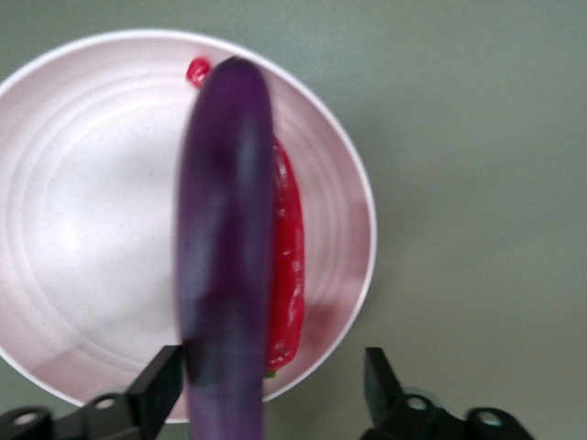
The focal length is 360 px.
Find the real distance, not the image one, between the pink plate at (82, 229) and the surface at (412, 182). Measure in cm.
Roughly 18.2 cm

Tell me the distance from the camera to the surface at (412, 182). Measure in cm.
Roughly 20.9 cm

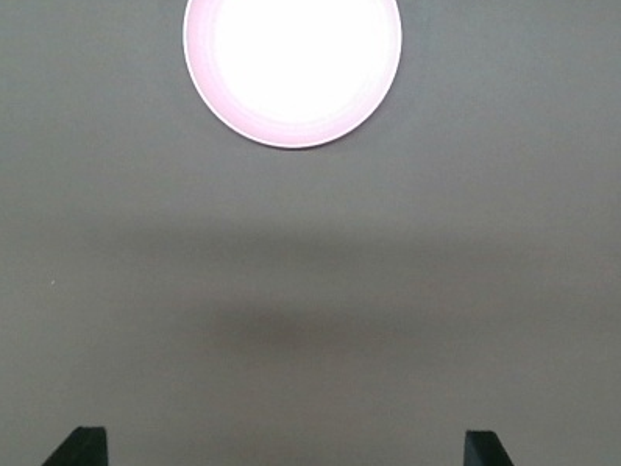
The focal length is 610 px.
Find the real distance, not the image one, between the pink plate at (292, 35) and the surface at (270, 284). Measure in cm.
Roughly 24.1 cm

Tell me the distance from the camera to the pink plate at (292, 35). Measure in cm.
Roughly 55.6 cm

